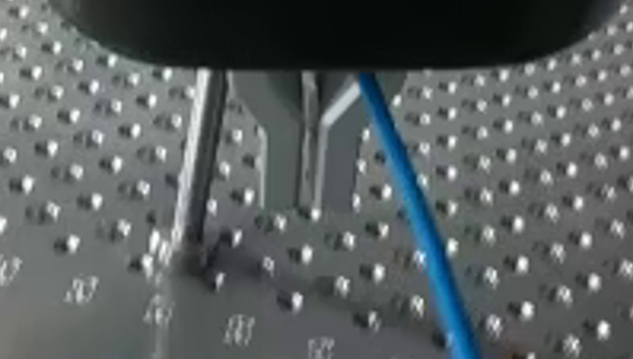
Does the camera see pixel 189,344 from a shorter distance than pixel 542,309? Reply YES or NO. YES
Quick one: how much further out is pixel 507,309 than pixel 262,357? 3.7 cm
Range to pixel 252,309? 24.1 cm
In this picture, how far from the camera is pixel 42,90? 30.7 cm
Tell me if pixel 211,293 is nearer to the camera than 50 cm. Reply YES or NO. YES
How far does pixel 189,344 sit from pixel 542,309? 9.9 cm
